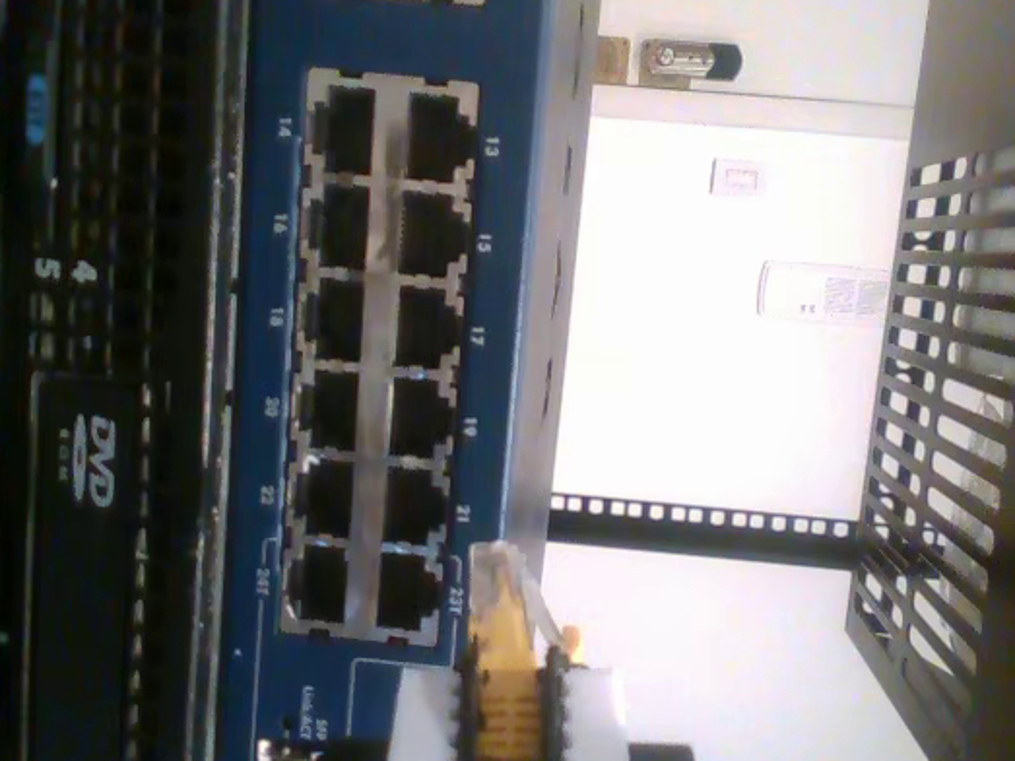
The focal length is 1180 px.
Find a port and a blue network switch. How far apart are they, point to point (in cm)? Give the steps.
Port: pixel (410, 600), depth ≈ 18.4 cm
Blue network switch: pixel (418, 109), depth ≈ 17.1 cm
Difference across the image ≈ 7.3 cm
Depth difference = 18.4 - 17.1 = 1.3 cm
Total distance = √(difference across the image² + depth difference²) = √(7.3² + 1.3²) = 7.4 cm
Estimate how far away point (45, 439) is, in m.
0.171
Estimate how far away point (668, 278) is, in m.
2.439
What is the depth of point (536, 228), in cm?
17.9
